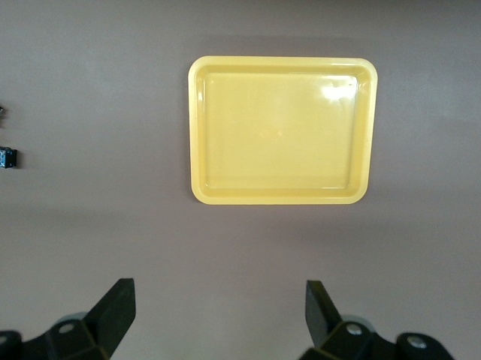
The yellow tray at x=281, y=125 measures 13.0 inches across.
In camera coordinates, the yellow tray at x=281, y=125 has a depth of 21.6 inches.
